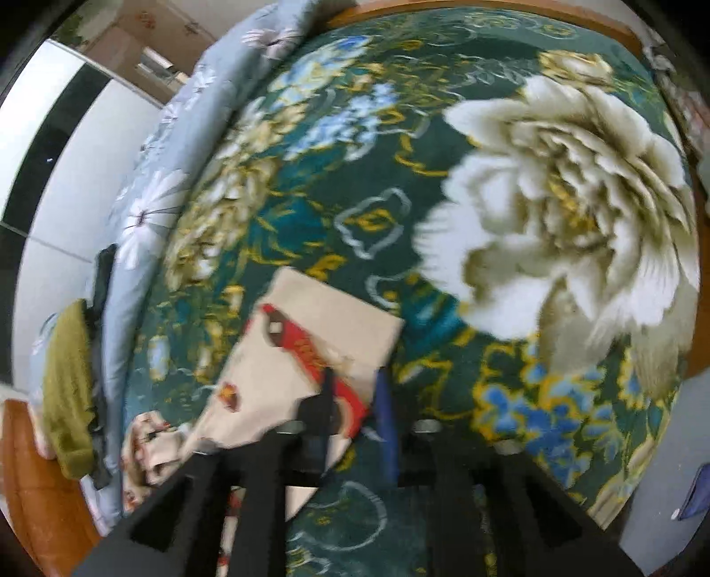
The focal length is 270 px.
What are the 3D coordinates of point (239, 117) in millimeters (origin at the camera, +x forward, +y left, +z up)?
(381, 207, 334)

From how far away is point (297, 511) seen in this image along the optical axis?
150mm

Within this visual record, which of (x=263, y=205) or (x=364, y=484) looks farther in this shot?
(x=263, y=205)

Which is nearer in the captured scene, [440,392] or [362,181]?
[440,392]

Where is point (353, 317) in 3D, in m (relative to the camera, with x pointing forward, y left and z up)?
(0.166, 0.000, -0.010)

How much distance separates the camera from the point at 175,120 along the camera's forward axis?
0.531 meters

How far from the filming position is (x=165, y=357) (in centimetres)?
28.5

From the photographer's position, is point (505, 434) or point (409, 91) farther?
point (409, 91)

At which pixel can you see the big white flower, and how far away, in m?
(567,199), 0.121 m

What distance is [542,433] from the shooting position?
0.104 meters

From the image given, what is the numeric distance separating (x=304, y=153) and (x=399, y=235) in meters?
0.153

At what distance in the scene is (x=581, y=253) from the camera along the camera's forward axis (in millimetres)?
113

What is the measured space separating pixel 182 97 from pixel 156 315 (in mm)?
738

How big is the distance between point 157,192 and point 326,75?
32.9 cm

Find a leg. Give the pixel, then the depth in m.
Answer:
(328, 328), 0.172 m

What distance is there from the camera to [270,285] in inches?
8.39

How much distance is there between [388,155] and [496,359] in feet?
0.544

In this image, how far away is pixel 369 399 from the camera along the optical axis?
0.149 m

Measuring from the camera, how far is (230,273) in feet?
0.810
